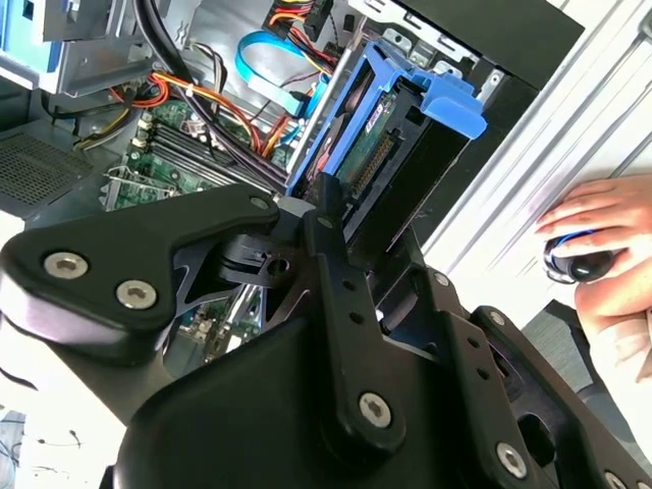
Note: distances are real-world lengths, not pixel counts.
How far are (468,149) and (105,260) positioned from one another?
21.6 cm

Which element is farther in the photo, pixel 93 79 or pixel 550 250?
pixel 550 250

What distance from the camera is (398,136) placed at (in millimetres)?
127

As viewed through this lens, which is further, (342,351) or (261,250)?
(261,250)

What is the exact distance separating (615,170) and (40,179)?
55.2 cm

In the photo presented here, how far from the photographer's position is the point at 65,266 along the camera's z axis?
0.067 metres

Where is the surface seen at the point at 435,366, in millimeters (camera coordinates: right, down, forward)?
(25, 28, 90)

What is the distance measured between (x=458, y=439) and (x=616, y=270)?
0.455 m

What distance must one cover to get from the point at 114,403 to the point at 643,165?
518 mm

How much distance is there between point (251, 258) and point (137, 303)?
42 millimetres

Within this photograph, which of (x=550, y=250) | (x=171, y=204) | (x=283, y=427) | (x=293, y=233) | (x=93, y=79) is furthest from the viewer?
(x=550, y=250)

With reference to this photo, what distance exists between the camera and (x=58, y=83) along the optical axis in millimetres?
245

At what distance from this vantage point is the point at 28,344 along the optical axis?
65 mm

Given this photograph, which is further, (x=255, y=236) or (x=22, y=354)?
(x=255, y=236)

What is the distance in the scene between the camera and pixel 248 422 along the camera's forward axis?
0.198 feet

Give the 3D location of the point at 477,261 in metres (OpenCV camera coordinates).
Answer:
(0.182, 0.023, 0.479)

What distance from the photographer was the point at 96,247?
0.073 metres

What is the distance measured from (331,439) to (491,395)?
36 mm

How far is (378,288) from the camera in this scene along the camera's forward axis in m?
0.134

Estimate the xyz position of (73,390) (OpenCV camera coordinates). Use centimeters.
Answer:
(-4.0, 2.4, 6.4)

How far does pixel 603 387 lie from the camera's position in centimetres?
70.1

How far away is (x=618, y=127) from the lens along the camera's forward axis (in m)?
0.398

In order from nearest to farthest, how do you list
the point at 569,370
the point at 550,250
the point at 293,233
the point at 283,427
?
the point at 283,427, the point at 293,233, the point at 550,250, the point at 569,370
